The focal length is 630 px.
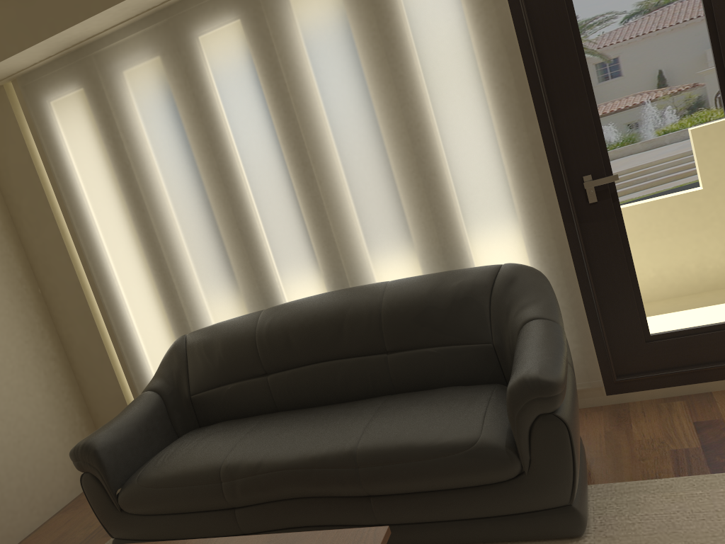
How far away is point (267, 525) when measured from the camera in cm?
270

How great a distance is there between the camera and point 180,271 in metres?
3.75

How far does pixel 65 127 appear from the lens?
12.3 ft

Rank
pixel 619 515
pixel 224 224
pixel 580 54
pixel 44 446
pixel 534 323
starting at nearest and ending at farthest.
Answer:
1. pixel 619 515
2. pixel 534 323
3. pixel 580 54
4. pixel 224 224
5. pixel 44 446

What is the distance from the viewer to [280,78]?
10.6ft

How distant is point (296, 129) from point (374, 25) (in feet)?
2.14

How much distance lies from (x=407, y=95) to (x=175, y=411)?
206 centimetres

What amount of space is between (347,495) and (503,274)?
1.18 metres

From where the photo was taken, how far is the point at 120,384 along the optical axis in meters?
4.17

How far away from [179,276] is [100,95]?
3.70 feet

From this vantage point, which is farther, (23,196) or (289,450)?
(23,196)

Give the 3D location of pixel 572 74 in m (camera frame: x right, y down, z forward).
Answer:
(0.95, -0.89, 2.84)

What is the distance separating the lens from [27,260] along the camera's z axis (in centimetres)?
413

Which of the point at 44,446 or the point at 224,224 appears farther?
the point at 44,446

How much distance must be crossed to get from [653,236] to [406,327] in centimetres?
123

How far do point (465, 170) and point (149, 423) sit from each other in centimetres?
206

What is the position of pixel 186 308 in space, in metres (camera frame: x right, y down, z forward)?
(-1.07, 0.22, 3.81)

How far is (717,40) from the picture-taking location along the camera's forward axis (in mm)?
2642

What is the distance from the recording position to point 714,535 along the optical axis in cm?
208

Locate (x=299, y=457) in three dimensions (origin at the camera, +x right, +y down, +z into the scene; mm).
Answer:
(-260, 761, 2572)

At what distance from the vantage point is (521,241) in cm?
306

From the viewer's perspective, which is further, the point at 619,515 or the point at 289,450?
the point at 289,450

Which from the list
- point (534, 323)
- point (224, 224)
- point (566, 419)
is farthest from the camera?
point (224, 224)
